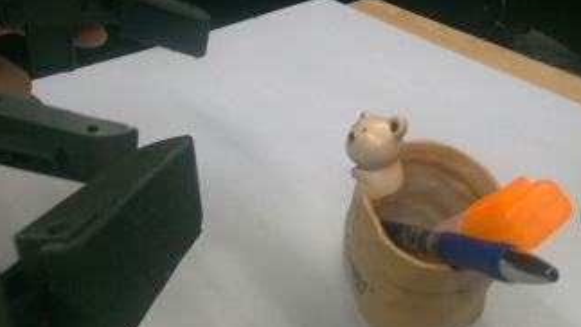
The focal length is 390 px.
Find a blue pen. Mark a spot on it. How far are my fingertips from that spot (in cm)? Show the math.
Where the fingertips would meet: at (378, 145), depth ~ 11.2 cm
Blue pen: at (488, 257), depth ~ 12.0 cm
Forward = object depth - fingertip depth = 12.0 - 11.2 = 0.8 cm
Right of the fingertips ~ 3.4 cm
Down from the fingertips ~ 3.5 cm
Total distance = sqrt(forward**2 + right**2 + down**2) = sqrt(0.8**2 + 3.4**2 + 3.5**2) = 4.9 cm
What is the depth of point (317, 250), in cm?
24.1
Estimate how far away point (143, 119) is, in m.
0.335
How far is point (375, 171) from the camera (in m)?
0.178
